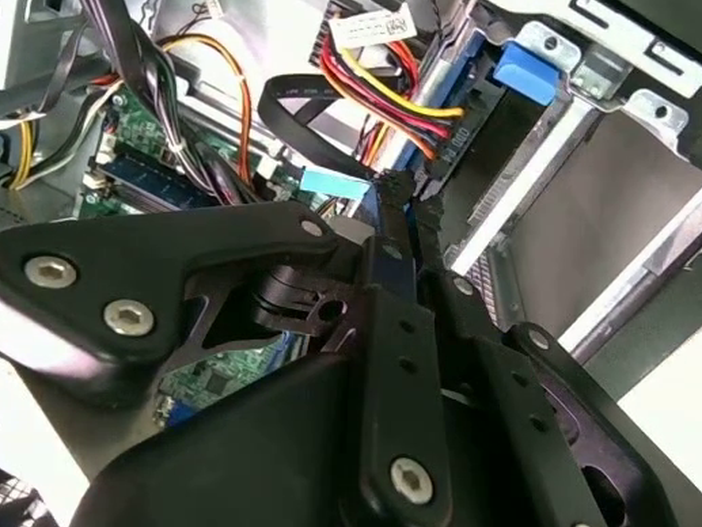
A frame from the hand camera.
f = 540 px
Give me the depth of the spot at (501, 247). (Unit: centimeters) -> 32.3 centimeters
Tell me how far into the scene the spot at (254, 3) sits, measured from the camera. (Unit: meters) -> 0.289 meters
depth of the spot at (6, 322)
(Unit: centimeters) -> 6.5 centimeters
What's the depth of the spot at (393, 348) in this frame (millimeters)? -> 85 millimeters
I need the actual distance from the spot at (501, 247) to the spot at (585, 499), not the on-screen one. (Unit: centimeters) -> 26.1 centimeters
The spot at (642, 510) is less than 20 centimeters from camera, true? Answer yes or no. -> yes
